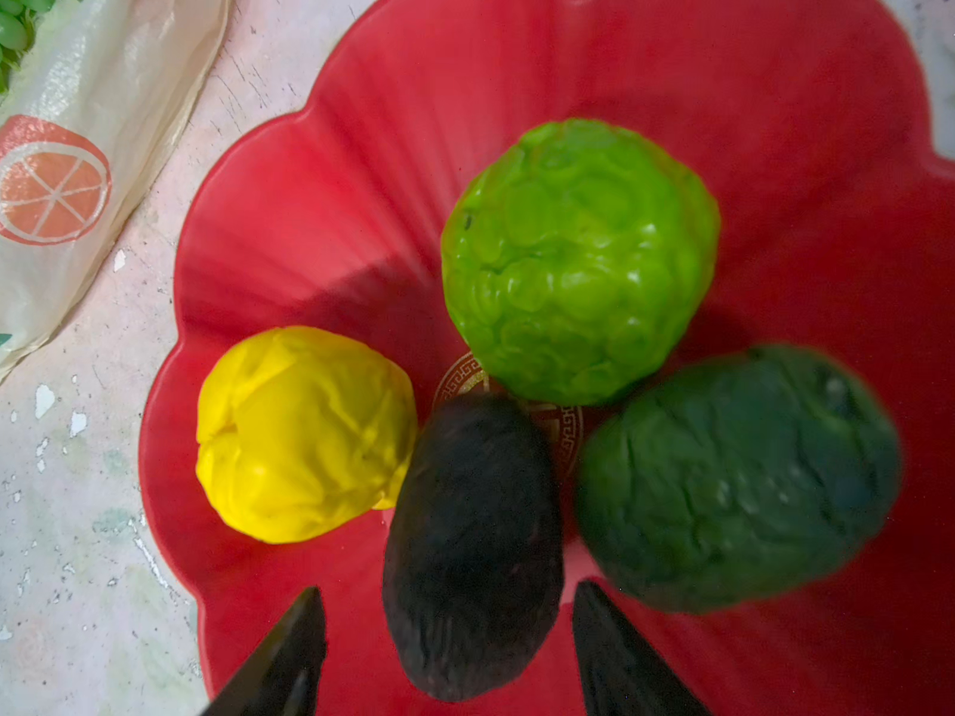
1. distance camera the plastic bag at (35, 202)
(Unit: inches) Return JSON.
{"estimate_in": 7.3}
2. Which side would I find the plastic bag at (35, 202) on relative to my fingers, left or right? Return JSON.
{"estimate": "left"}
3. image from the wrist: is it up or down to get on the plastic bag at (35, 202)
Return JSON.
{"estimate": "up"}
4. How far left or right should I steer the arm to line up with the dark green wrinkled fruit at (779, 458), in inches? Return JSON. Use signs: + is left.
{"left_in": -2.6}
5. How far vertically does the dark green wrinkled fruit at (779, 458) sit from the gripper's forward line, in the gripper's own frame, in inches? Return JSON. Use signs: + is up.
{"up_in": 1.5}
